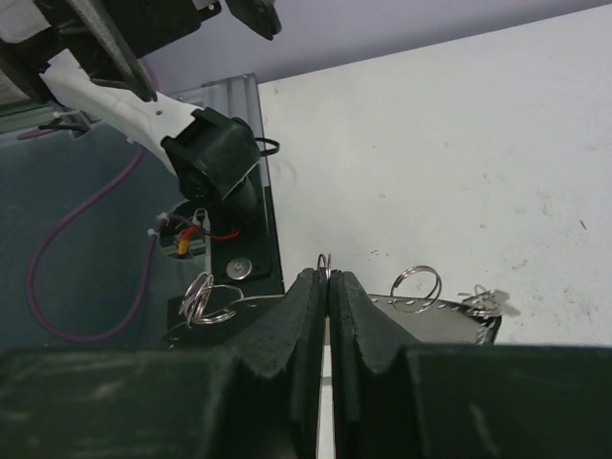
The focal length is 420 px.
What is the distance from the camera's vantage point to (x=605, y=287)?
403 mm

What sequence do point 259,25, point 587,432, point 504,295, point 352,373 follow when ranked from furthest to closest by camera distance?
point 504,295
point 259,25
point 352,373
point 587,432

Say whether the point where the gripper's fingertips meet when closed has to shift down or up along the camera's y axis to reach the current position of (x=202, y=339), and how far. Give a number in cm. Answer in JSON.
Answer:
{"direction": "down", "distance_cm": 10.0}

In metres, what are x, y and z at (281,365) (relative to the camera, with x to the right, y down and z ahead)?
(-0.004, 0.022, 0.068)

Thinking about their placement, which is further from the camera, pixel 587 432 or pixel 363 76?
pixel 363 76

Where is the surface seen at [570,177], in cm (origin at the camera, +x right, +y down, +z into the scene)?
(32.5, -6.4, 48.5)

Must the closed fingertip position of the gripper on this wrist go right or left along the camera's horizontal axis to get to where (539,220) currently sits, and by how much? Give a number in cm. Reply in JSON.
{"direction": "right", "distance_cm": 26.3}

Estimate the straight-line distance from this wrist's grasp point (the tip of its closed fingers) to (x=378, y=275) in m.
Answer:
0.321

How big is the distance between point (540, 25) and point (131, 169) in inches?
27.45

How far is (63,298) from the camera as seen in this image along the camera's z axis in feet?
1.712

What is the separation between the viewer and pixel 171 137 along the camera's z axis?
430 millimetres

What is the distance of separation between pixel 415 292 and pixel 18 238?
1.762ft

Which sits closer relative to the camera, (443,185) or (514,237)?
(514,237)

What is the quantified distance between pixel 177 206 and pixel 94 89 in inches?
6.83

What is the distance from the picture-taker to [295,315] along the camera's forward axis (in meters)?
0.101

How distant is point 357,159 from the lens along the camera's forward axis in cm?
56.4

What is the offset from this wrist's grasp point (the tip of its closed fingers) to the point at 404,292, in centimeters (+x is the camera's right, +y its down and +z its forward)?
(10.0, 5.0, 29.4)

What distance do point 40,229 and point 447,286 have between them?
544mm

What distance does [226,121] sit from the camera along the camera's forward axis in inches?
17.13

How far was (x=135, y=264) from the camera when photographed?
1.738ft

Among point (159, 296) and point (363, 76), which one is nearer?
point (159, 296)

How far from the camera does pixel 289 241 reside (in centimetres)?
50.8

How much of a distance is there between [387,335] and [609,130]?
0.593 m

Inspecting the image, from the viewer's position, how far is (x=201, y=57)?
67.5 centimetres

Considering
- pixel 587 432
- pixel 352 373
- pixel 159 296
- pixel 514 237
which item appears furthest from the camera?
pixel 159 296

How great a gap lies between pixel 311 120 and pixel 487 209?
28.9cm

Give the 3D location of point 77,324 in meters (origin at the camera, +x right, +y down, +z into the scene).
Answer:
(-0.263, 0.110, 0.496)
